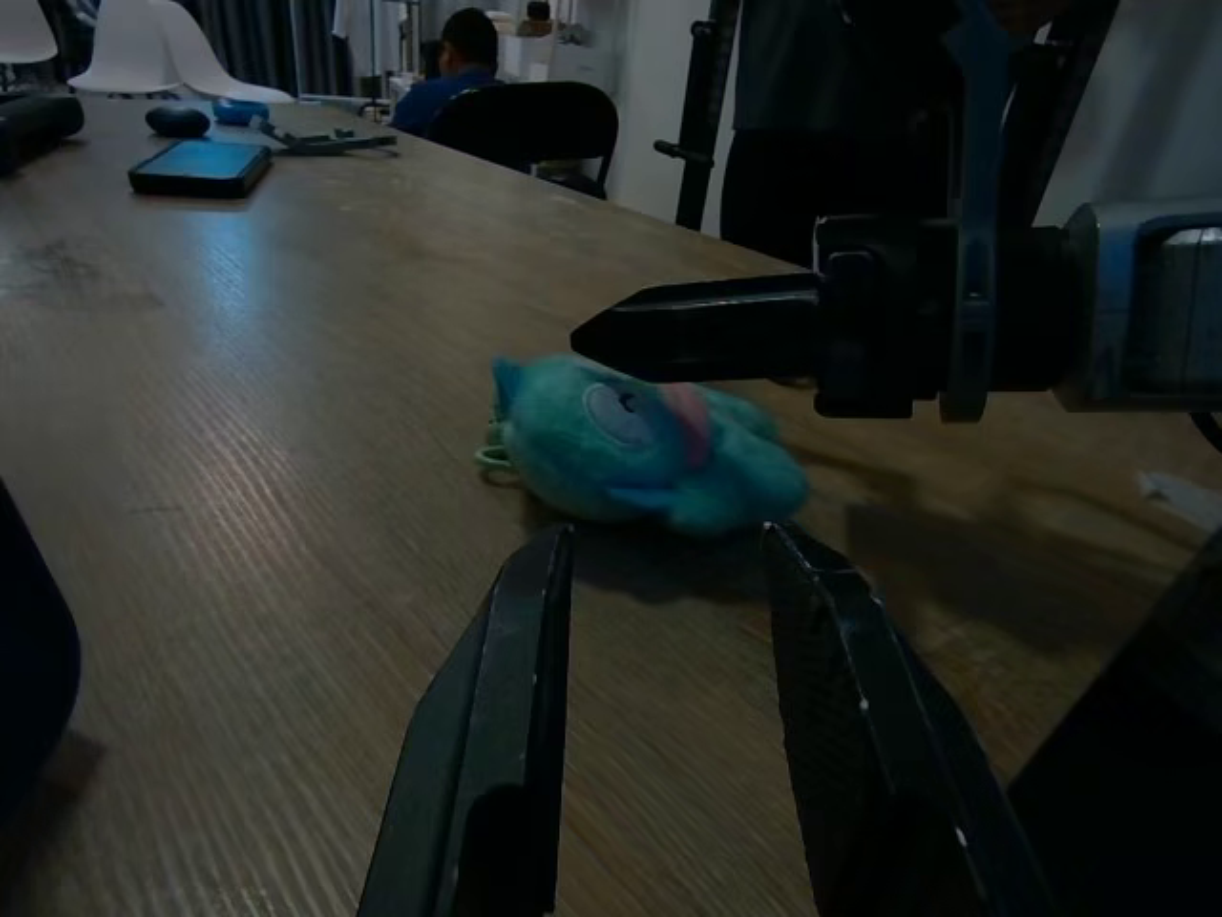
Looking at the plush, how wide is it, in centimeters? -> 4.5 cm
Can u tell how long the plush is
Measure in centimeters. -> 10.4 cm
